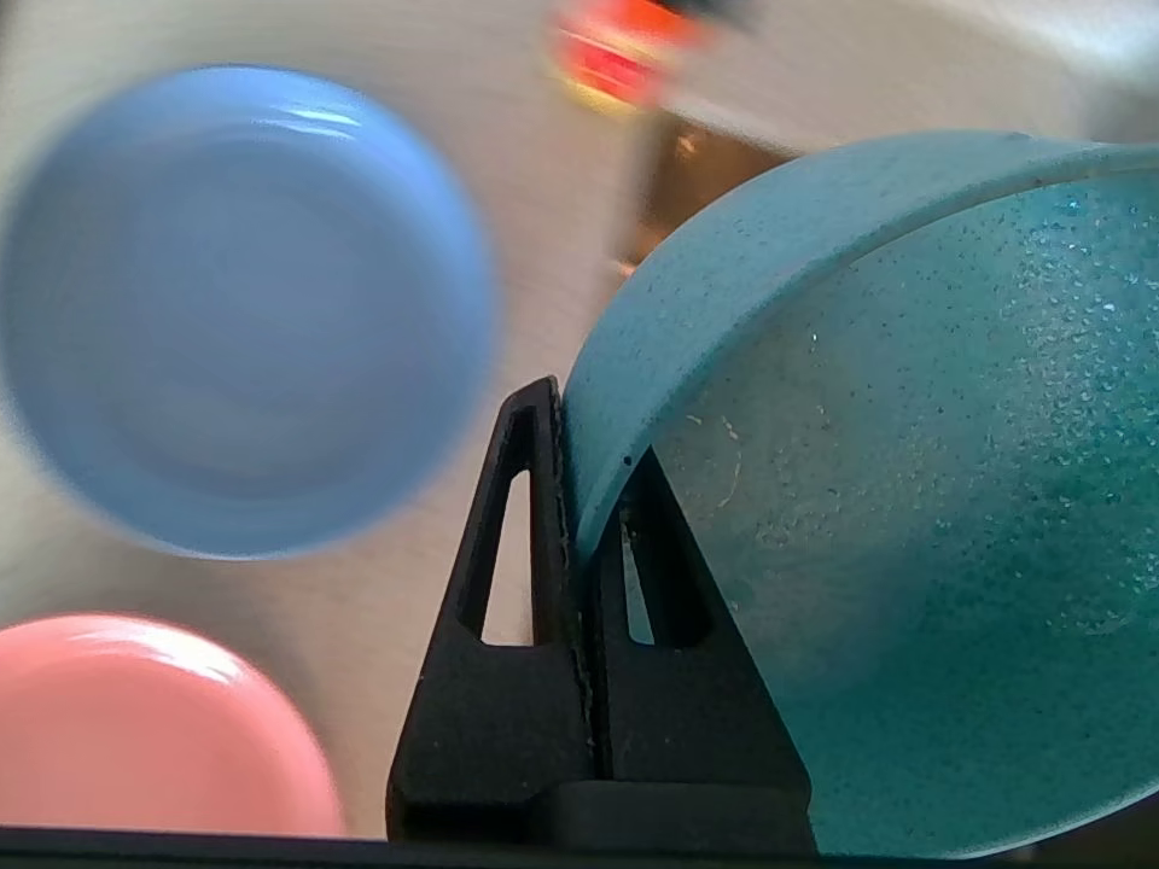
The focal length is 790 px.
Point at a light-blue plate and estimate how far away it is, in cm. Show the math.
Pixel: (239, 309)
Endpoints: (35, 171), (447, 449)
Apparent span = √((447 - 35)² + (449 - 171)²) = 497 px
Actual span ≈ 21.1 cm
Depth = focal length × actual span / apparent span = 790 × 21.1 / 497 = 33.5 cm
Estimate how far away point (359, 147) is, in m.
0.346
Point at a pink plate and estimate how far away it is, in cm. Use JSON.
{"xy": [71, 730], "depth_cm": 32.7}
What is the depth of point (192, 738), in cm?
33.9
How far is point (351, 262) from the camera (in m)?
0.350
